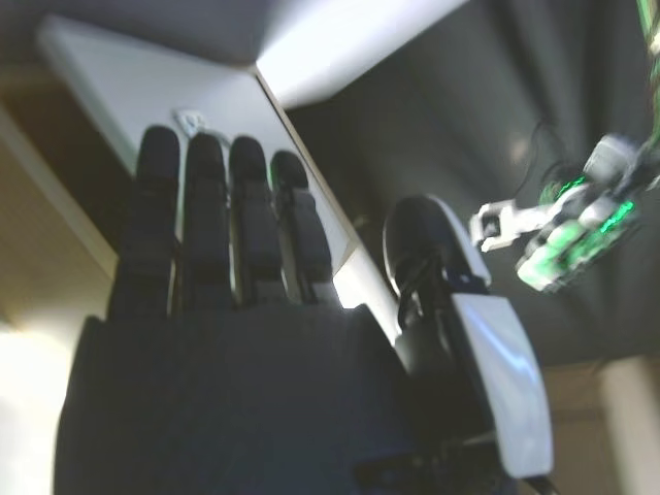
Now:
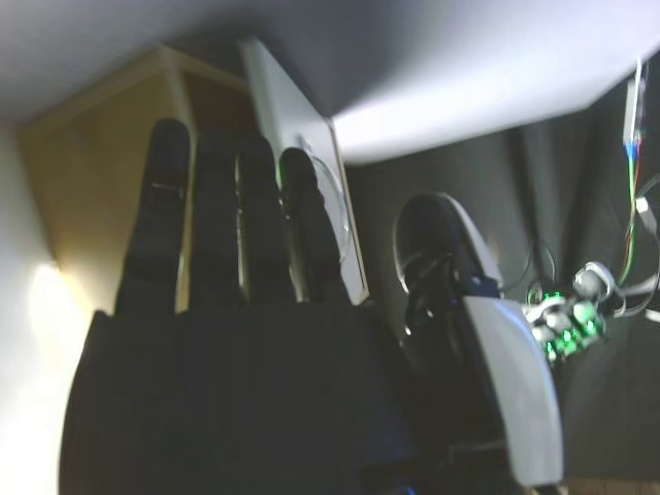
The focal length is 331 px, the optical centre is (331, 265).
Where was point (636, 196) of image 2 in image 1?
[654, 29]
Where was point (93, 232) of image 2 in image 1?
[21, 291]
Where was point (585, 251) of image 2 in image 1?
[611, 111]
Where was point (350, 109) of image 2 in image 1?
[266, 46]
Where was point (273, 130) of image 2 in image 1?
[110, 125]
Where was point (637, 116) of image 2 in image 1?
out of view
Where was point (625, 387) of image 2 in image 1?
out of view
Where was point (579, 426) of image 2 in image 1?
[637, 306]
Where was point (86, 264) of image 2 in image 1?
[35, 322]
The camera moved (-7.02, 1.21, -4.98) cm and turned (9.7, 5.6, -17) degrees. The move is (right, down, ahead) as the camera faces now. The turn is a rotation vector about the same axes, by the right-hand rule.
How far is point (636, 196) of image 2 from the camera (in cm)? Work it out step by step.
Same point in image 1: (654, 29)
Lens distortion: too large to triangulate
Depth ≈ 49.3 cm
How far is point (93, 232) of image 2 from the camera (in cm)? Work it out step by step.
Same point in image 1: (21, 291)
Lens distortion: too large to triangulate
Depth ≈ 27.8 cm
